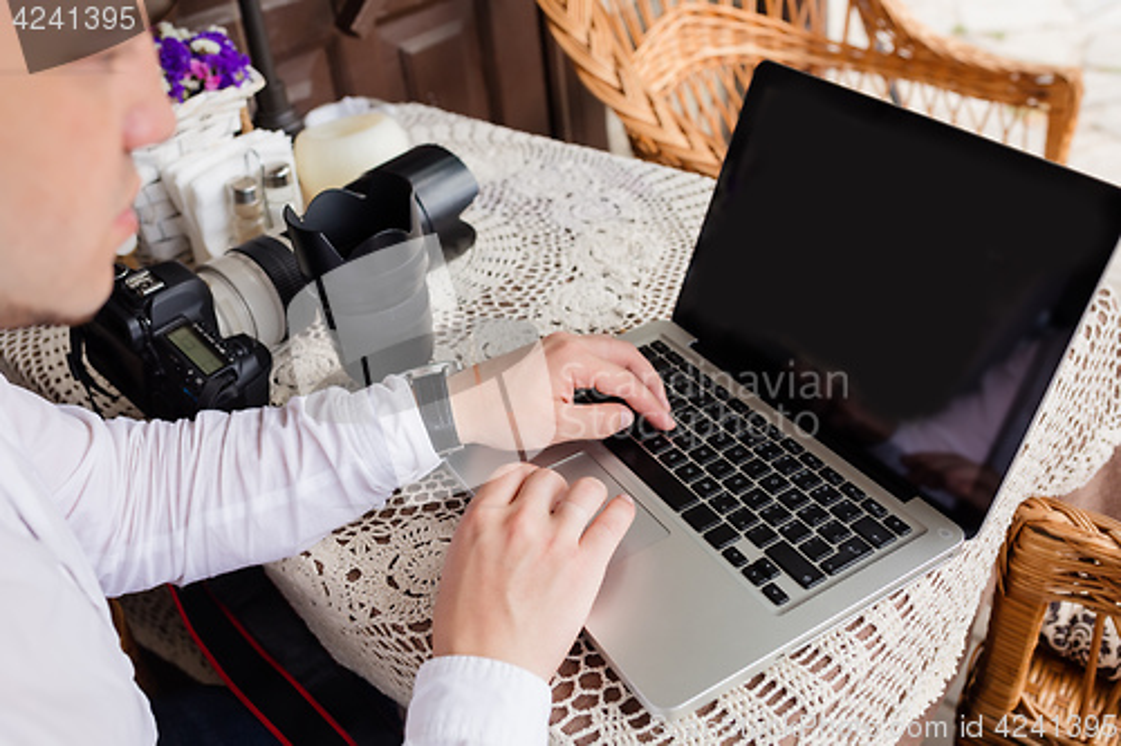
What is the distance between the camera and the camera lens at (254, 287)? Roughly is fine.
39 inches

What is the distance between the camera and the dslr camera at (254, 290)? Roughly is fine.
39 inches

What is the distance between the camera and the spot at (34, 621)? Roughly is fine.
29 inches

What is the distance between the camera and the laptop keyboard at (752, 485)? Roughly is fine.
33 inches

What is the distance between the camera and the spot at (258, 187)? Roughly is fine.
44 inches

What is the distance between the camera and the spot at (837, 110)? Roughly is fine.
35 inches

